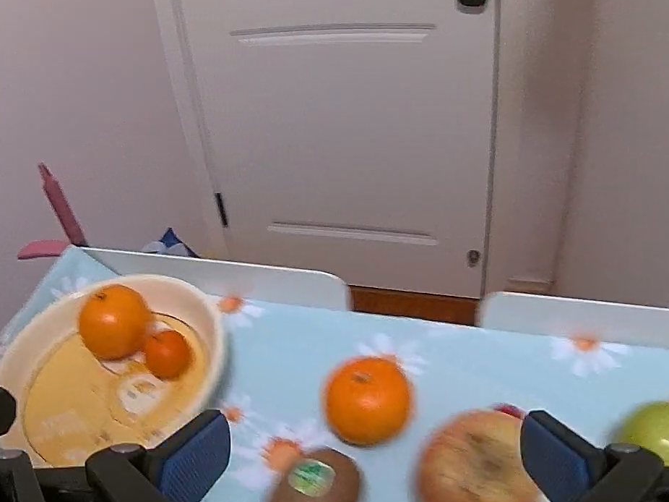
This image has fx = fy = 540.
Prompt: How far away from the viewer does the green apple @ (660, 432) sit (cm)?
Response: ~27.7 centimetres.

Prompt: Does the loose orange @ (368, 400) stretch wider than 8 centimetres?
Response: No.

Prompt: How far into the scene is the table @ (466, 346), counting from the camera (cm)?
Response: ~40.2 centimetres.

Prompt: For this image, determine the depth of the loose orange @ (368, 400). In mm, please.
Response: ~324 millimetres.

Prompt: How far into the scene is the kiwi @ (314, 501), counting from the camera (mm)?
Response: ~277 millimetres.

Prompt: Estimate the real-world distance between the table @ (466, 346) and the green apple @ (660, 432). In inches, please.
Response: ~6.5 inches.

